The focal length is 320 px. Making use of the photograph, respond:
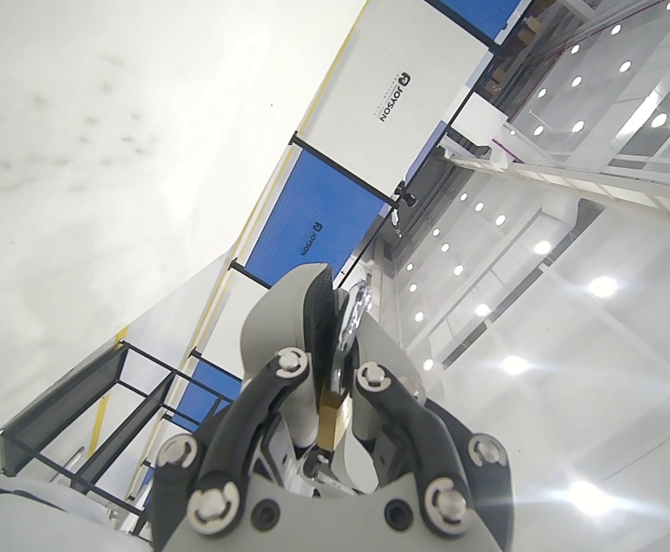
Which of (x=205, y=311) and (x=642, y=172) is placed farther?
(x=642, y=172)

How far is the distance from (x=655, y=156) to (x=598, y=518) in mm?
8025

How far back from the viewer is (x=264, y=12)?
236 millimetres

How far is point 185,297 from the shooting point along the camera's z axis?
2.83 metres

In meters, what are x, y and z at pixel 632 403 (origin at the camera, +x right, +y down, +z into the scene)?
(5.934, 2.524, 5.653)

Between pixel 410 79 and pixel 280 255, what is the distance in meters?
1.98

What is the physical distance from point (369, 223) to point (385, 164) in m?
0.55

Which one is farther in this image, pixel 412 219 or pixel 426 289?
pixel 412 219

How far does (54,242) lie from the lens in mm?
181

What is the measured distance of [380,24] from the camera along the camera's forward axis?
7.948ft

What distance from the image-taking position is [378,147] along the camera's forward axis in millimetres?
2781

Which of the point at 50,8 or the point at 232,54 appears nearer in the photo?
the point at 50,8

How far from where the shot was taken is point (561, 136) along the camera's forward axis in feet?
30.80

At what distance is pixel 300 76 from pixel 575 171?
10251 mm

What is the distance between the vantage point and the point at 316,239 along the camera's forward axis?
127.88 inches

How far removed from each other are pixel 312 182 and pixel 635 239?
8072mm

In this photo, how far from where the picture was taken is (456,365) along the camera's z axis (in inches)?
368.43

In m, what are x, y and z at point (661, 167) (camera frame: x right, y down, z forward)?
(7.312, -2.476, 6.555)

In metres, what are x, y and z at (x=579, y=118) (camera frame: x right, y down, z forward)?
(7.256, -4.712, 9.127)

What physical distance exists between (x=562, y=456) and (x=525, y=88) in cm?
1185.5

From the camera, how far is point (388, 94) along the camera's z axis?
2598mm

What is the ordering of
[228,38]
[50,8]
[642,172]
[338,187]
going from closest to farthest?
1. [50,8]
2. [228,38]
3. [338,187]
4. [642,172]

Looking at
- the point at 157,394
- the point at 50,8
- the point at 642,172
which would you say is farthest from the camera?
the point at 642,172
